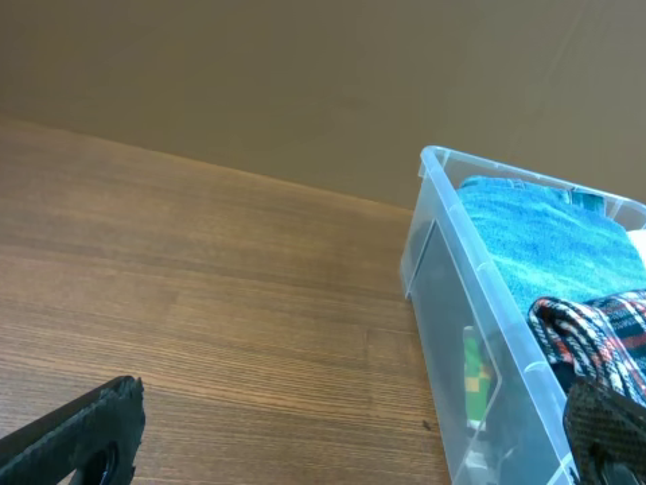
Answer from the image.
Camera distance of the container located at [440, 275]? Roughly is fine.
That's 35 centimetres.

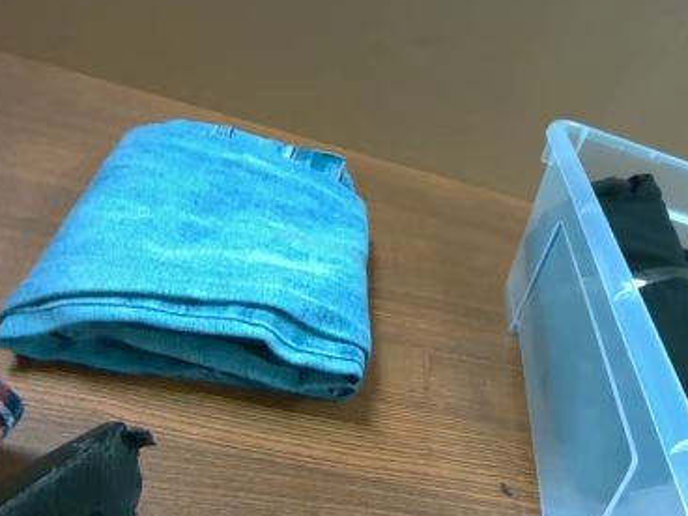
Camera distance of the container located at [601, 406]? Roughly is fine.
That's 24 centimetres.

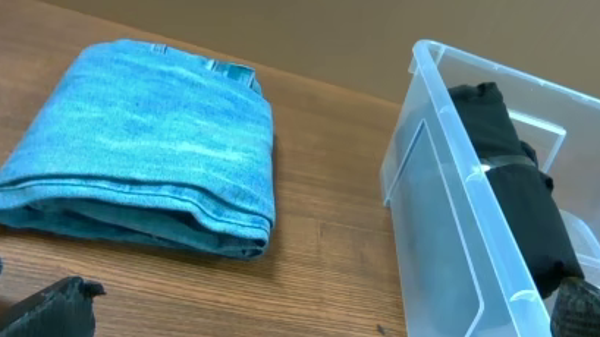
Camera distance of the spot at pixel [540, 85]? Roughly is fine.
That's 45 centimetres.

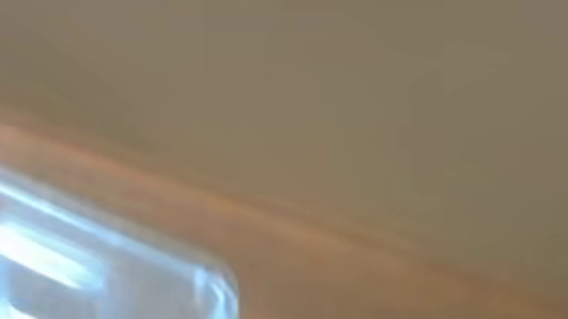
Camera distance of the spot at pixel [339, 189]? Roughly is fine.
That's 53 centimetres.

